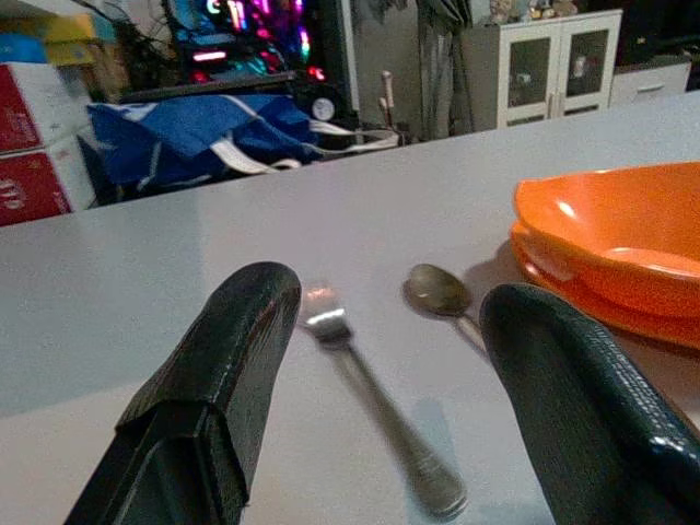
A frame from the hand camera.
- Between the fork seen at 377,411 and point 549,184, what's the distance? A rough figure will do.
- My estimate is 9 inches.
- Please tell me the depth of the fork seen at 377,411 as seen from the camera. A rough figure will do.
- Depth: 9 inches.
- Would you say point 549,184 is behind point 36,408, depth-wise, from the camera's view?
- Yep
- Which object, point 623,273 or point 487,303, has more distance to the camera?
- Point 623,273.
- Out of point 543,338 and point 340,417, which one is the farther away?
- It would be point 340,417.
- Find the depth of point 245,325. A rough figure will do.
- 3 inches.
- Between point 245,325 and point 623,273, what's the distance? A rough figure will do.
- The distance is about 8 inches.
